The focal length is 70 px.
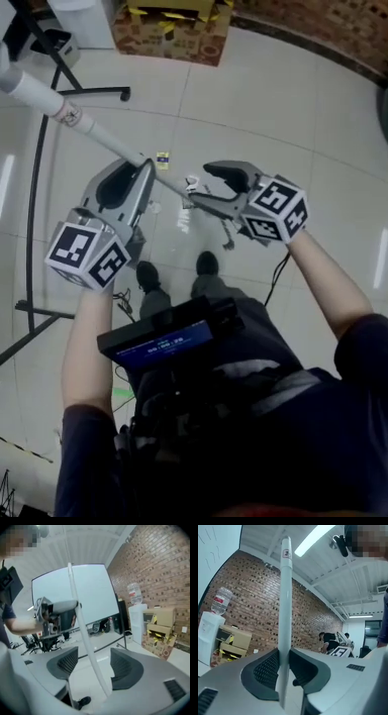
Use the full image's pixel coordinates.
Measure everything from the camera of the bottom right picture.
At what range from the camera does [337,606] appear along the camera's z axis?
277.1cm

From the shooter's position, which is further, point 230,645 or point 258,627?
point 258,627

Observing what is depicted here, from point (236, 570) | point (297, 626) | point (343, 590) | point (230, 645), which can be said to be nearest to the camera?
point (230, 645)

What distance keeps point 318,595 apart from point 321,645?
195.4 cm

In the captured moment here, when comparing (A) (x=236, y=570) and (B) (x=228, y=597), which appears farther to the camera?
(A) (x=236, y=570)

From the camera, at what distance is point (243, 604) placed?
3.481 feet

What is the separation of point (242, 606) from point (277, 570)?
1285 millimetres

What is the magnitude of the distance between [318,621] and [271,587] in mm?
1908

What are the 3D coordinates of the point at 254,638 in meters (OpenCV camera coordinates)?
(-0.770, 0.396, 1.212)

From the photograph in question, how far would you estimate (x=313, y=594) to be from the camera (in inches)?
87.85

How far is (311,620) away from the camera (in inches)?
84.17

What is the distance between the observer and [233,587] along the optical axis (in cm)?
91.8

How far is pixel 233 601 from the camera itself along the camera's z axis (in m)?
0.944

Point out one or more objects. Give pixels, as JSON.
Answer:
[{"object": "handle", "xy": [286, 604]}, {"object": "water dispenser", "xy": [206, 634]}]

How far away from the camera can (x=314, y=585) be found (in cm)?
217.0

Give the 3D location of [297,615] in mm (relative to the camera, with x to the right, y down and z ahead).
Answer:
(121, -132, 1818)

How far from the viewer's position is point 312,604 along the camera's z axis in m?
2.188

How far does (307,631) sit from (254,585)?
186.3 cm
